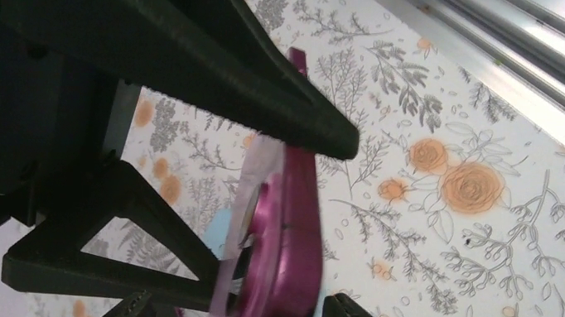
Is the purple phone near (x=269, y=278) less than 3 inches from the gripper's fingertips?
yes
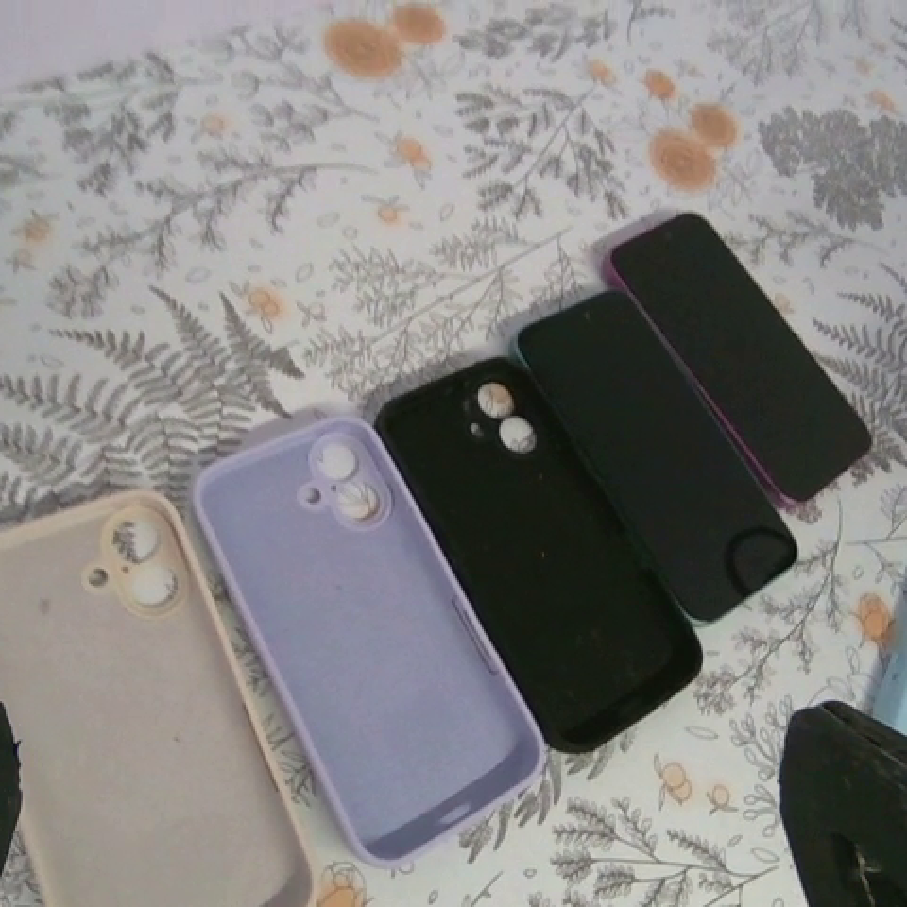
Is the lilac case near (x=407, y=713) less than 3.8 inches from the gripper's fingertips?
no
